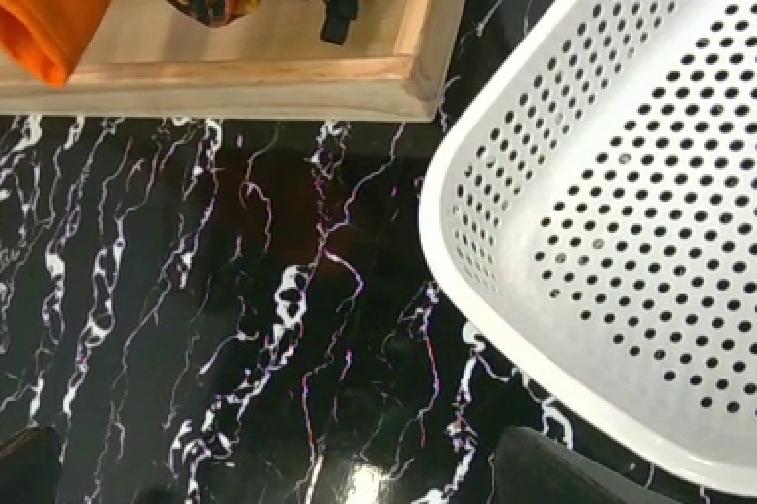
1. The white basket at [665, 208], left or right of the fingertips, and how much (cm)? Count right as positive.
21.0
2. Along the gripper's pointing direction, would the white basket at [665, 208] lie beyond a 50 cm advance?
no
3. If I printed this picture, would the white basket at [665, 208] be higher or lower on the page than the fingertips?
higher
